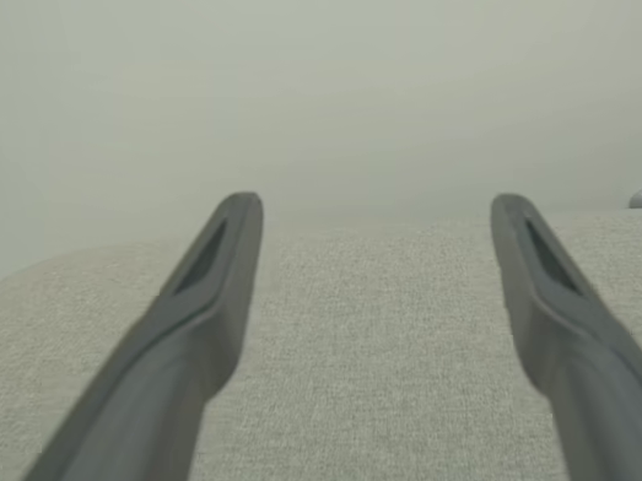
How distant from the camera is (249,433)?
299 millimetres

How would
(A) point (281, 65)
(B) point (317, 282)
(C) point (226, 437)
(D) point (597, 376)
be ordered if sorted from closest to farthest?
(D) point (597, 376)
(C) point (226, 437)
(B) point (317, 282)
(A) point (281, 65)

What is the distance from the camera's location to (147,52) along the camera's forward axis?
74.8 cm

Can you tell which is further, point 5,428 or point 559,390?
point 5,428

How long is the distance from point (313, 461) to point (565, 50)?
0.57 meters

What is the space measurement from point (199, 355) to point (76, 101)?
0.80m

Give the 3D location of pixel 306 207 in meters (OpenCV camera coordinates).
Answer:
(-0.017, -0.045, 0.820)

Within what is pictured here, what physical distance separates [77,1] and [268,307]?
1.749 feet

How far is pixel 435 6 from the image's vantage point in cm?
65.6

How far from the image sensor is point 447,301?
364mm

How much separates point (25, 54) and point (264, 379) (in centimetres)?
64.0

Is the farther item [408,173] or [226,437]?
[408,173]

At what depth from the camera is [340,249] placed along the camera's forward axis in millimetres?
450

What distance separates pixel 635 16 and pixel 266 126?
17.99 inches

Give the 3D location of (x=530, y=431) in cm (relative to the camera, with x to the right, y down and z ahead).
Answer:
(9.2, 8.3, 26.6)

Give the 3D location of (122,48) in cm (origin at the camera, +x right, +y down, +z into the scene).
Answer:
(-24.0, -23.6, 75.0)

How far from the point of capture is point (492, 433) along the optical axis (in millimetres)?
271

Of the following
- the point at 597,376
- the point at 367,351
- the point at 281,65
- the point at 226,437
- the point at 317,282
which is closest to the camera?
the point at 597,376

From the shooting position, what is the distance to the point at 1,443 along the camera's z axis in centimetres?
33.0

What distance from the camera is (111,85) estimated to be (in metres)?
0.78

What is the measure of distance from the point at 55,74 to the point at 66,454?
81.4cm

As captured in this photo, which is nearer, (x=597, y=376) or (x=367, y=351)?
(x=597, y=376)

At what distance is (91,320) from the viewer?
423 mm
